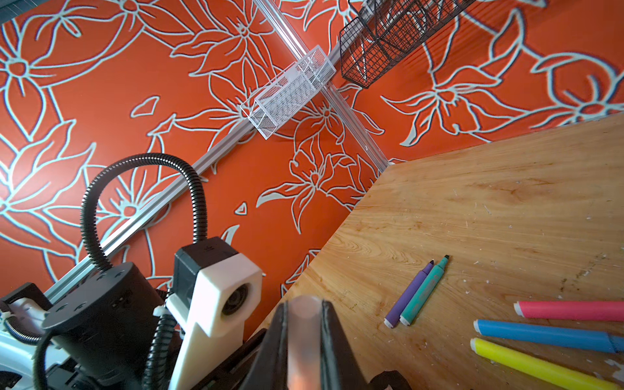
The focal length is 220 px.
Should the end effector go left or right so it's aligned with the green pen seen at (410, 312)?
Easy: right.
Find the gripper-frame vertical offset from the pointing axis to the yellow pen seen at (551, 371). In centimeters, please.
For the arm to point straight at the yellow pen seen at (551, 371), its up/down shift in the gripper's frame is 13.3 cm down.
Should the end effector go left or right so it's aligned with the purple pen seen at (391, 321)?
Easy: right.
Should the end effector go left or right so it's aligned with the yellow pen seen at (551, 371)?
Easy: right.
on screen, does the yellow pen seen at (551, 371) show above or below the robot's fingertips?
The yellow pen seen at (551, 371) appears below the robot's fingertips in the image.
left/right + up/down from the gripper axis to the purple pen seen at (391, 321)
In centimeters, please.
Shift 13.4 cm to the right and 23.0 cm down.
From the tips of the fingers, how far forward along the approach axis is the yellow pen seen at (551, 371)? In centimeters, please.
4.0 cm along the approach axis.
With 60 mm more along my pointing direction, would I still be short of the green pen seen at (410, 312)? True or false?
true
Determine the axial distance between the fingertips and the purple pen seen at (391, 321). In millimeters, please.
Close to 147 mm.
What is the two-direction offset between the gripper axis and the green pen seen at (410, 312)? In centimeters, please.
Aligning the claw with the green pen seen at (410, 312) in the gripper's frame takes 15.8 cm to the right and 20.7 cm down.
